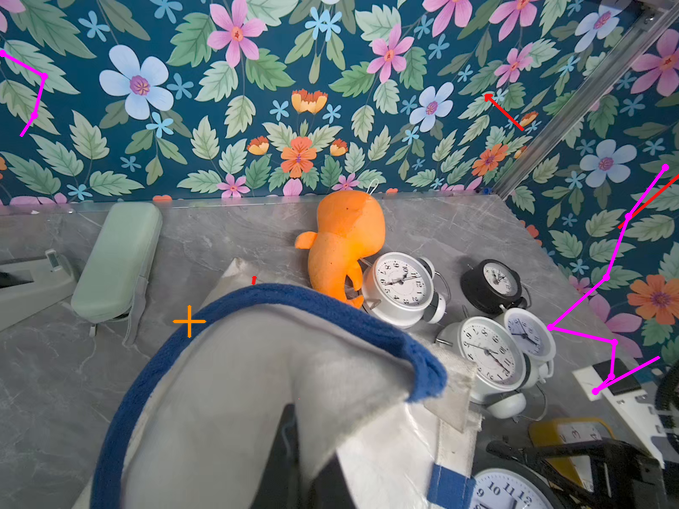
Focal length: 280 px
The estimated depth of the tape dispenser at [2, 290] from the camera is 290 millimeters.
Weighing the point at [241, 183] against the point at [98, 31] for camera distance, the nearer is the point at [98, 31].
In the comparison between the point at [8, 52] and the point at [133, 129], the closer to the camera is the point at [8, 52].
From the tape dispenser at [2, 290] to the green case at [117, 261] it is 119 millimeters.
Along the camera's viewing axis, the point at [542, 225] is 745 millimeters out.
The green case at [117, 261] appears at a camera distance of 351 millimeters.
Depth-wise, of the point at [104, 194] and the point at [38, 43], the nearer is the point at [38, 43].
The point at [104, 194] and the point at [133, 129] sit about 135 millimeters from each other.
